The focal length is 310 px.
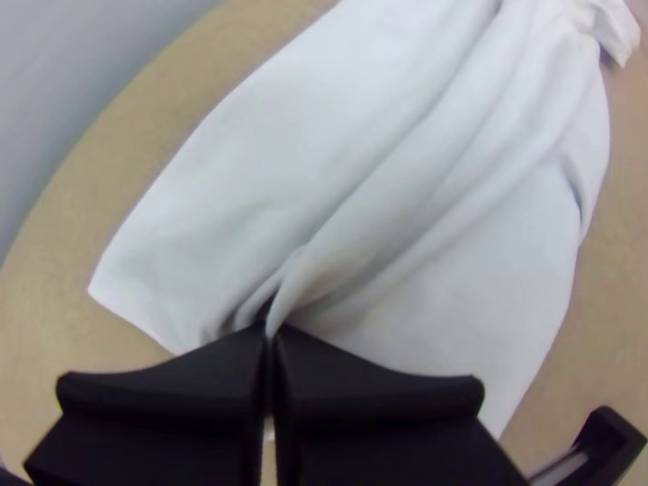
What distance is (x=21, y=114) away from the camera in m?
0.152

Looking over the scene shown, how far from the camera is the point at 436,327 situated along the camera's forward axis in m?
0.132

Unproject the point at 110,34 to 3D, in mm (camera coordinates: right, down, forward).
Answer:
(-183, -196, 185)

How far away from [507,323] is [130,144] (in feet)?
0.855

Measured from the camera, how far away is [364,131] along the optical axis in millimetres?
154

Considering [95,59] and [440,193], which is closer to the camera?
[440,193]

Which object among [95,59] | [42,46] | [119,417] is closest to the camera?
[119,417]

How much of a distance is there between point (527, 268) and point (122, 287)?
0.215 meters

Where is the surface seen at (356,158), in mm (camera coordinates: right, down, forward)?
(17, -41, 150)

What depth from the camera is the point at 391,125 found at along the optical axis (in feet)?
0.493

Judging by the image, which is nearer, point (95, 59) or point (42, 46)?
point (42, 46)

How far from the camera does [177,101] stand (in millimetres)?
192

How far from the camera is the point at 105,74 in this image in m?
0.206

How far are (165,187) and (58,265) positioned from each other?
0.115 metres

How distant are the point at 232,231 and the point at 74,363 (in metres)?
0.148

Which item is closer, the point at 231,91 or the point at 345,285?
the point at 345,285

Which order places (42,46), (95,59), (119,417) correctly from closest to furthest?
(119,417) < (42,46) < (95,59)

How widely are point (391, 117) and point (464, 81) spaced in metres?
0.058

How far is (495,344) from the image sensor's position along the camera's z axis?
12.6cm

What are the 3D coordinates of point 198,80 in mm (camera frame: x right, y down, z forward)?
(-89, -123, 196)

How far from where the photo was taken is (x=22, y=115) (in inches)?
6.04

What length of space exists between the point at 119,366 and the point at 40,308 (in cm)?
9.7

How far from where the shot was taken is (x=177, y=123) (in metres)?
0.185
